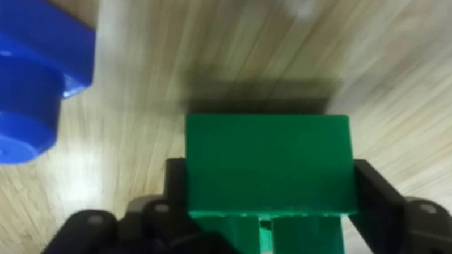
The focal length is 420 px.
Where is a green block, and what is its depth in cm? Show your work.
Pixel: (269, 161)
Endpoints: (186, 166), (353, 166)
Apparent size = 353 - 186 = 167 px
Real size ≈ 6.1 cm
Depth = focal length × real size / apparent size = 420 × 6.1 / 167 = 15.3 cm
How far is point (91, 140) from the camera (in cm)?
19.0
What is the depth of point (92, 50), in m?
0.122
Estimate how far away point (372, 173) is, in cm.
14.8
